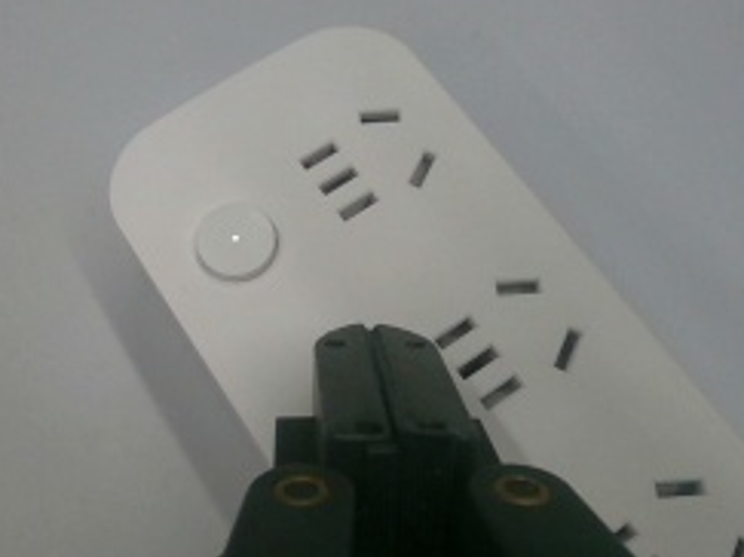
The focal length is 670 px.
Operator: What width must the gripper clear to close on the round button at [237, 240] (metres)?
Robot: ~0.014 metres.
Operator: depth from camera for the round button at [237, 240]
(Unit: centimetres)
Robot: ~11.9 centimetres.
